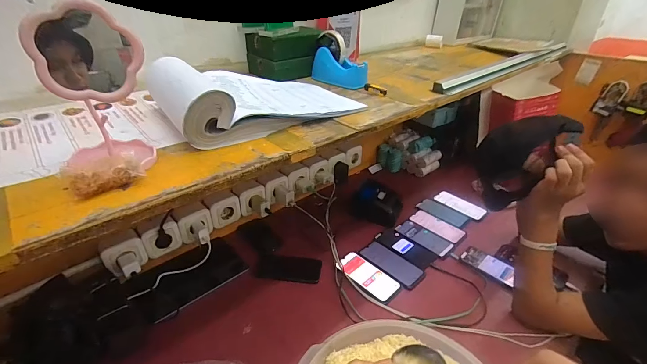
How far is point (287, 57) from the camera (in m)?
0.755
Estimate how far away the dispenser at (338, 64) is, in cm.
76.2
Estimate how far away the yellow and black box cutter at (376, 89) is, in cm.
72.5
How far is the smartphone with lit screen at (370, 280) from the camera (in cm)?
81.5
